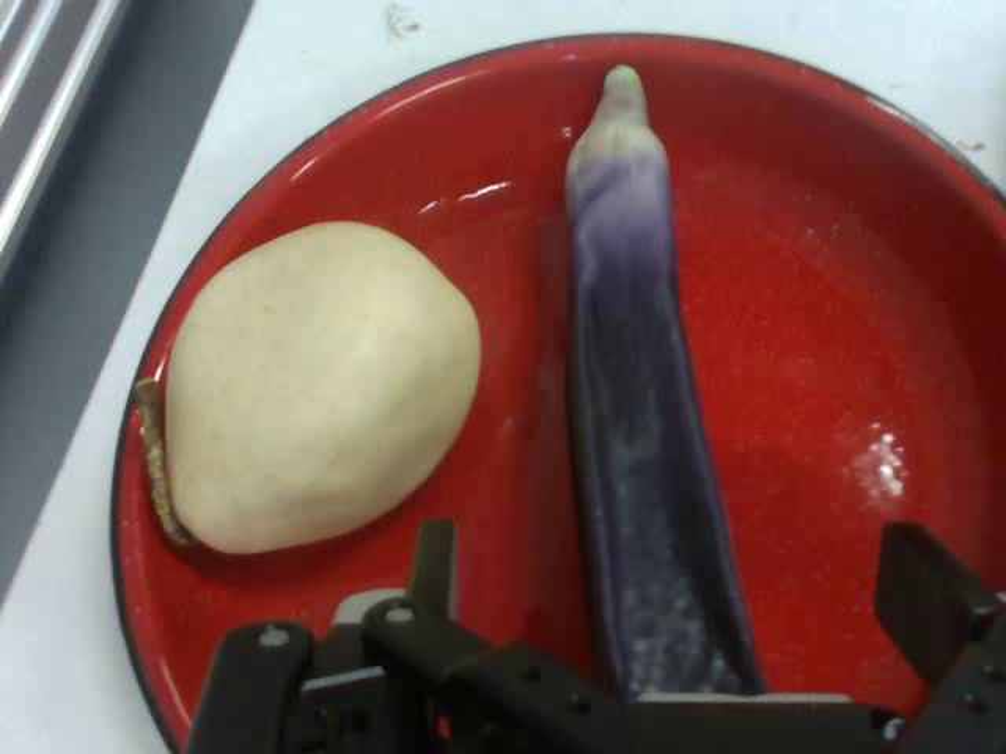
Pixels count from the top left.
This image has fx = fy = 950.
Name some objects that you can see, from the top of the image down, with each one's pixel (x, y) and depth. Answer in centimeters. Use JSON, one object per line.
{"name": "red plate", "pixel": [843, 269], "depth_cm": 26.8}
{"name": "purple eggplant", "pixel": [668, 607], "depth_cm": 21.1}

